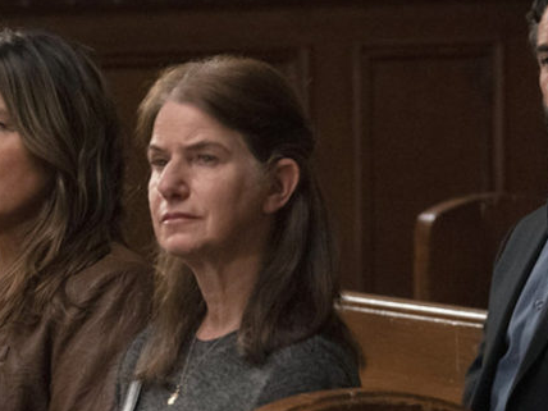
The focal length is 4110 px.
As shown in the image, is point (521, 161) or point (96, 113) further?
point (521, 161)

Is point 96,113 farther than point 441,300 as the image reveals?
No

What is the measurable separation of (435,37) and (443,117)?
0.25 metres

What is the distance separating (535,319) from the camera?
610cm

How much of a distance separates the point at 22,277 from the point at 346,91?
6555 mm

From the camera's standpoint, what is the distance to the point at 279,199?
5207 mm

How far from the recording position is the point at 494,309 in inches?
253

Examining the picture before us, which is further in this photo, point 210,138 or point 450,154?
point 450,154

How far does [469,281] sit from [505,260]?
297cm

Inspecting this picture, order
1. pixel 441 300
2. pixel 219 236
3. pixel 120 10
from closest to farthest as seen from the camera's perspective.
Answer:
pixel 219 236 < pixel 441 300 < pixel 120 10

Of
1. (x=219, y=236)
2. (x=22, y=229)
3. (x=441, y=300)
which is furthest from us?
(x=441, y=300)

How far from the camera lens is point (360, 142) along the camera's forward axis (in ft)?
40.7

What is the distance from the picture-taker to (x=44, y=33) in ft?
20.3

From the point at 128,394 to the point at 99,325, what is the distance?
535 millimetres

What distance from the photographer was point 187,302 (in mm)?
5283

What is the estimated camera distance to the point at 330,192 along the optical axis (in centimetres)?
1237

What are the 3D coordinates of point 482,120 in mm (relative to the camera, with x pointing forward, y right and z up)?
(12681, 639, 260)

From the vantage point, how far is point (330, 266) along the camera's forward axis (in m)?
5.11

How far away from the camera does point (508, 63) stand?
1263 cm

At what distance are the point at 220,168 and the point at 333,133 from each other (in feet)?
23.8

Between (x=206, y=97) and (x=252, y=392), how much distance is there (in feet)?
1.53

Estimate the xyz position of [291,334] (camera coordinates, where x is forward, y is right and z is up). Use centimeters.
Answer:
(497, 2, -16)

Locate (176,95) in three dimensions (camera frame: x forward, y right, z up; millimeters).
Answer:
(5244, -125, 140)
